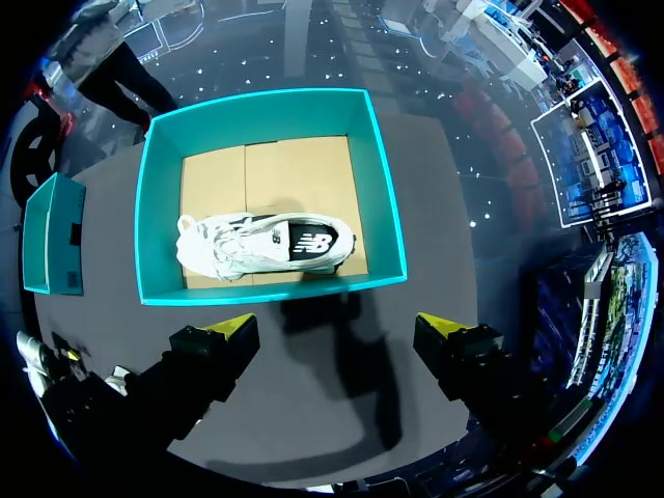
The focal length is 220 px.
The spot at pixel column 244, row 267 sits 28.8 cm from the camera.
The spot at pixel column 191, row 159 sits 36.4 cm from the camera.
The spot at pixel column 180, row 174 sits 35.2 cm from the camera.
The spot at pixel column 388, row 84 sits 50.3 cm from the camera.
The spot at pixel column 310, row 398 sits 35.2 cm from the camera.
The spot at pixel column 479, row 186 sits 54.0 cm from the camera.
